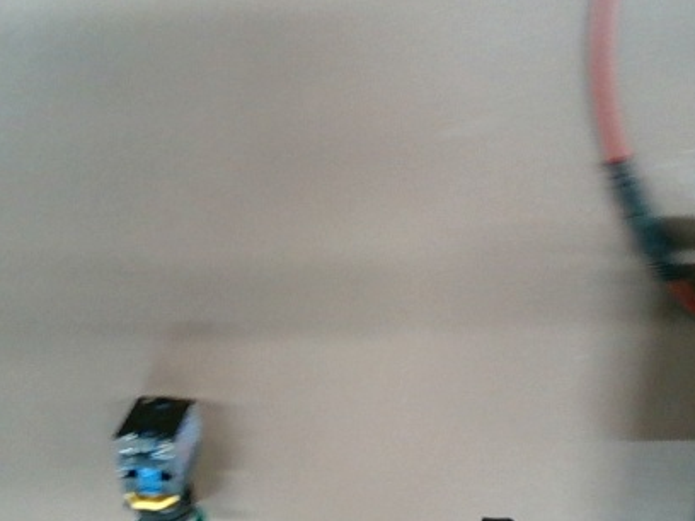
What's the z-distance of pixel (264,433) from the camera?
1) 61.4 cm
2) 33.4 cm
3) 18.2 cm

2

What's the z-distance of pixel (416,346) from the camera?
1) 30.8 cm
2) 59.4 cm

1

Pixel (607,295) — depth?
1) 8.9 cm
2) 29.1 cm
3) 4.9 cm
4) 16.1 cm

2

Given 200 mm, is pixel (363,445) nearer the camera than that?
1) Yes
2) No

2

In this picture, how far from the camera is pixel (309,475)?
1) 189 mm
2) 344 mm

2

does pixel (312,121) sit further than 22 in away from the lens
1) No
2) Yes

1

